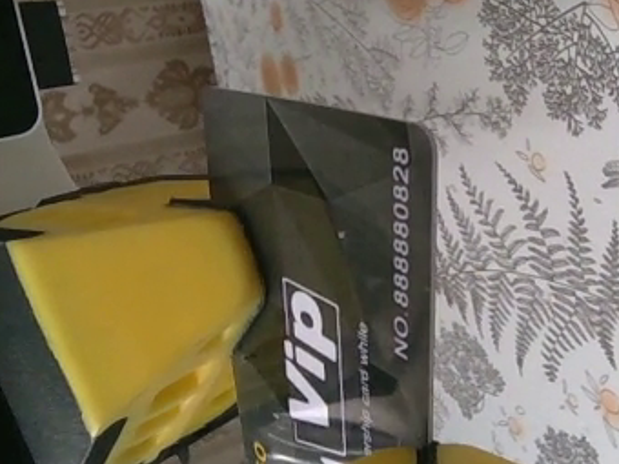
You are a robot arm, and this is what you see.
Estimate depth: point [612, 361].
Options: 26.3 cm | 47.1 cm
26.3 cm
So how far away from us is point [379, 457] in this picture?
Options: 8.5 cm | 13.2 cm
8.5 cm
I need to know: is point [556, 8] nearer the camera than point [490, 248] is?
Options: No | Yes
Yes
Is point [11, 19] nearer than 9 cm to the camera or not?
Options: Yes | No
No
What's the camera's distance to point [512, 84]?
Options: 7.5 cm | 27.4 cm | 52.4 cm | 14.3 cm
27.4 cm
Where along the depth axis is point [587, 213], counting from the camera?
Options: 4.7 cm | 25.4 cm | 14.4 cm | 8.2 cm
25.4 cm
